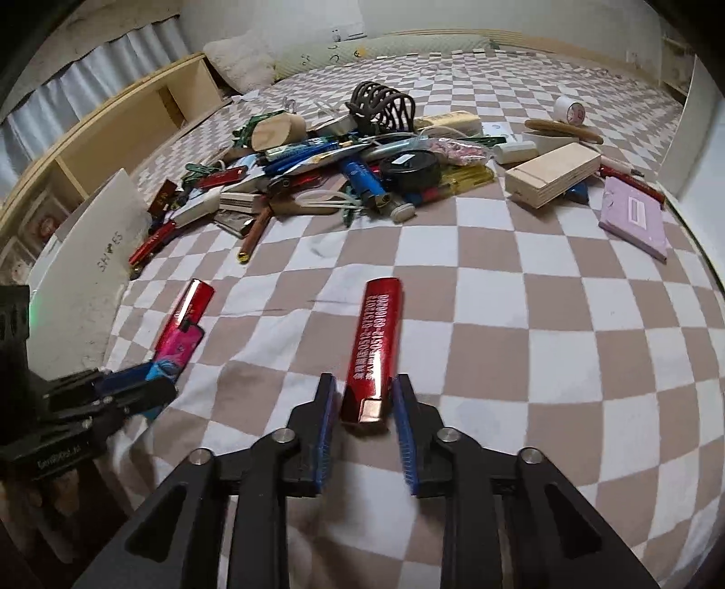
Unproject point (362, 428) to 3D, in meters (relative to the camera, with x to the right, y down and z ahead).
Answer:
(-0.001, 0.051, 0.116)

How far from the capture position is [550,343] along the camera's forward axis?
0.12 meters

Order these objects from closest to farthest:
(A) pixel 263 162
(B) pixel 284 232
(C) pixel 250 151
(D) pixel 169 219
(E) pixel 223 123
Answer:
(B) pixel 284 232 < (A) pixel 263 162 < (D) pixel 169 219 < (C) pixel 250 151 < (E) pixel 223 123

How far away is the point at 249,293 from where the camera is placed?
189 millimetres

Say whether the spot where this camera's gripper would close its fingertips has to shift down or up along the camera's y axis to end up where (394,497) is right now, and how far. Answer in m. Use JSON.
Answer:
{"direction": "down", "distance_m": 0.038}

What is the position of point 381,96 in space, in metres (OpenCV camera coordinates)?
(0.017, -0.217, 0.221)

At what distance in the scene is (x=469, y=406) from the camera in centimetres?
11.0

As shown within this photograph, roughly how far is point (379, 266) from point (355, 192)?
0.288ft

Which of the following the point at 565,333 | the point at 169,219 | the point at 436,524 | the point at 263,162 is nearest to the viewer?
the point at 436,524

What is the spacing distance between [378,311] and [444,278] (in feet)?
0.15

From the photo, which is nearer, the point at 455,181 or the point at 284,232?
the point at 455,181

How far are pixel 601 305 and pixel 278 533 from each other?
6.92 inches

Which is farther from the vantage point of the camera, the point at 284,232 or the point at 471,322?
the point at 284,232

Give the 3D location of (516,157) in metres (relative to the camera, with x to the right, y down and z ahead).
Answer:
(0.139, -0.142, 0.201)

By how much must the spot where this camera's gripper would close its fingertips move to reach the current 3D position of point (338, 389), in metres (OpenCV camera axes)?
(-0.014, 0.000, 0.002)

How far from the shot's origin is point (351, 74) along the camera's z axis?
24.30 inches

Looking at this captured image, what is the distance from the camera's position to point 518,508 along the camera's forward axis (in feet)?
0.17

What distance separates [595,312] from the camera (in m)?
0.12

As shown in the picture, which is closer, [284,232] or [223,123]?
[284,232]

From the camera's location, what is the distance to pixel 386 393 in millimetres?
116

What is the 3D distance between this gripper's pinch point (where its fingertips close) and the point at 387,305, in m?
0.04

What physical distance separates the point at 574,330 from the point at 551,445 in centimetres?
6.1

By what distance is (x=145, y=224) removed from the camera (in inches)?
12.12

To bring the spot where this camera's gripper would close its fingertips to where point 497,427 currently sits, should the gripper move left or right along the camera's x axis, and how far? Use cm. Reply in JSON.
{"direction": "right", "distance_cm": 5.5}

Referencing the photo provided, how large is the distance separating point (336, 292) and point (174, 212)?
0.963 feet

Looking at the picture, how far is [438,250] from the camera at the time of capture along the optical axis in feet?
0.55
